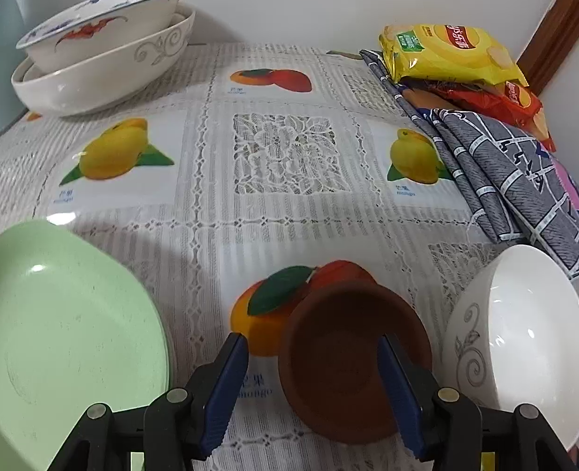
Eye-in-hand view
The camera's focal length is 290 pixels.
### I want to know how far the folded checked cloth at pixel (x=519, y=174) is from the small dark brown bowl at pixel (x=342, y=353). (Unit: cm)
19.8 centimeters

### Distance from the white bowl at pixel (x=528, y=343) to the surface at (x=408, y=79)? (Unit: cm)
31.2 centimeters

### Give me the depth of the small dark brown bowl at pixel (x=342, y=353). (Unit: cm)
12.2 centimeters

